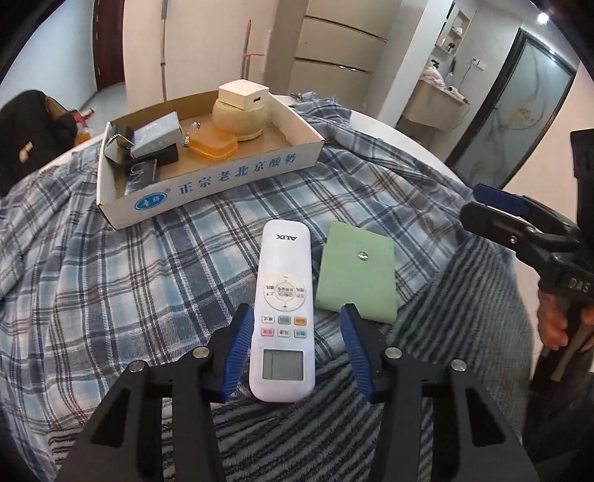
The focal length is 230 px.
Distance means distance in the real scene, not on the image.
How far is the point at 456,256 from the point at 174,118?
35.9cm

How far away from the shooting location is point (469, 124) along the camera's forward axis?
161.1 centimetres

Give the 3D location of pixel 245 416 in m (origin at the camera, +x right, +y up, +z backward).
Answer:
(-0.031, -0.101, -0.109)

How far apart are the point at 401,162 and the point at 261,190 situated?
0.722 ft

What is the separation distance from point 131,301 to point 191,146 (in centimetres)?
19.3

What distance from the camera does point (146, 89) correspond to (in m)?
0.927

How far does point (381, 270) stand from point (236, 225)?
5.40 inches

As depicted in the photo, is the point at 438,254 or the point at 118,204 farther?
the point at 438,254

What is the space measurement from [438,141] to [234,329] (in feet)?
9.358

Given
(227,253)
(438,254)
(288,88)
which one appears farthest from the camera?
(288,88)

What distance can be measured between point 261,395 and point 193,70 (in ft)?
5.334

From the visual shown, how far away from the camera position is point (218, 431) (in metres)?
0.098

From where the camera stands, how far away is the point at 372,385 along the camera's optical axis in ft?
0.206

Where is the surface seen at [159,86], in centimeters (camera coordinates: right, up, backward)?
(-86.3, 103.0, -95.5)

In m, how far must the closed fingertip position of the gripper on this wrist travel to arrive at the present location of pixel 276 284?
0.035

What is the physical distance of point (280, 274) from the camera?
0.167 m

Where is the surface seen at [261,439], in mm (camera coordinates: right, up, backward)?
(-20, -104, -92)

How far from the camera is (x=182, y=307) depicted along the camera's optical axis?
0.152 m

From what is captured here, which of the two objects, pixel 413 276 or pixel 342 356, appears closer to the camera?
pixel 342 356

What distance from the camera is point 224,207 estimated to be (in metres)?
0.207

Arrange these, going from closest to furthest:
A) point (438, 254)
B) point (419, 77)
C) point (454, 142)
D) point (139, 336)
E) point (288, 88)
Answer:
point (139, 336) < point (438, 254) < point (288, 88) < point (419, 77) < point (454, 142)

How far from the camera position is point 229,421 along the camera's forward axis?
10.5cm

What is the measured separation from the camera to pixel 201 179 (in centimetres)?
18.5

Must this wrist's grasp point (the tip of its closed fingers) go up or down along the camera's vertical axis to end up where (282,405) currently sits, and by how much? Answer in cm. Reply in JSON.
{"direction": "down", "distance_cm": 6.2}

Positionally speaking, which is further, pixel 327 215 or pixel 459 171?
pixel 459 171

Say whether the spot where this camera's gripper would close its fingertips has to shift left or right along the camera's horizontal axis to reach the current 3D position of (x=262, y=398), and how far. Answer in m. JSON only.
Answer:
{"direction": "left", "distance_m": 0.020}

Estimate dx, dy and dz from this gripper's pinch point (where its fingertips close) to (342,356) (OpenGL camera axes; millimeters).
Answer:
(31, -38, -13)
